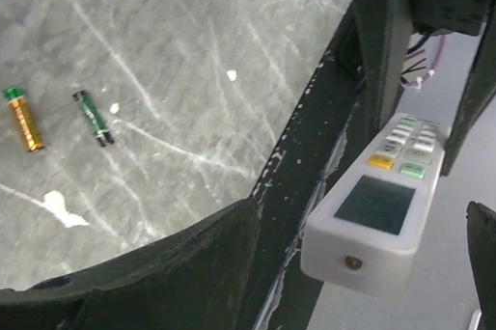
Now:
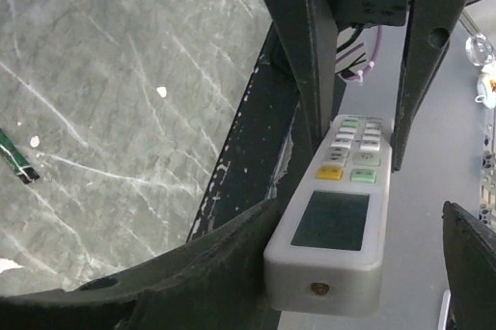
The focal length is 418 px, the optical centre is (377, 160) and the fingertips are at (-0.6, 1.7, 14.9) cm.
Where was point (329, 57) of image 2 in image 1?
[399, 54]
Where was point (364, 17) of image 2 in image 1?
[440, 22]
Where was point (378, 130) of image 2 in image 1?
[434, 133]
